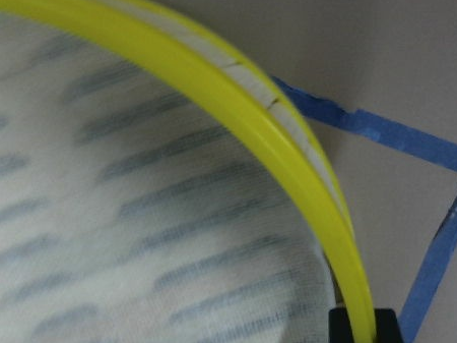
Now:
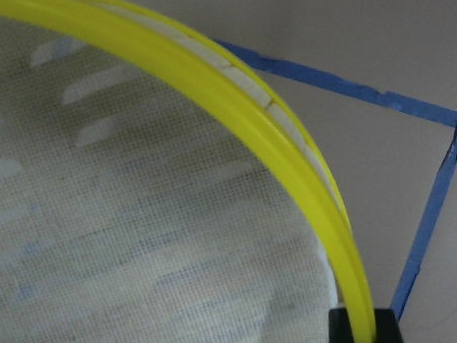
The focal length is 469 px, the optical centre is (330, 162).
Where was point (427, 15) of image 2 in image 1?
out of view
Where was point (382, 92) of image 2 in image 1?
[351, 110]
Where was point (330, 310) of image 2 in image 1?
moved
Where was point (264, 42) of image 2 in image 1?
hidden
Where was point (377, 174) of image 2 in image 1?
hidden
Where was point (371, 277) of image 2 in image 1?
out of view
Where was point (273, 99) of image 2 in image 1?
moved
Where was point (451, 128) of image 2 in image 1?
out of view
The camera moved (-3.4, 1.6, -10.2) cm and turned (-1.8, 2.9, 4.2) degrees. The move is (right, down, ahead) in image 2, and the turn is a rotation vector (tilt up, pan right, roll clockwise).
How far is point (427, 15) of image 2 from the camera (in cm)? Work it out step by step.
Same point in image 1: out of view, so can't triangulate
Depth ~ 26.9 cm
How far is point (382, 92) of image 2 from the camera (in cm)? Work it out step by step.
Same point in image 1: (351, 110)
Lens distortion: small
With the camera's turn undone = (351, 110) rotated by (1.8, -2.9, -4.2) degrees = (323, 95)
Disparity in x = 323 - 382 = -59 px
Pixels from centre = 323 - 330 = -7 px
Depth = (focal length * move right - pixels from centre * move ahead) / disparity = (469 * (-3.4) - (-7) * (-10.2)) / (-59) = (-1594.6 - 71.4) / (-59) = -1666 / (-59) = 28.2 cm
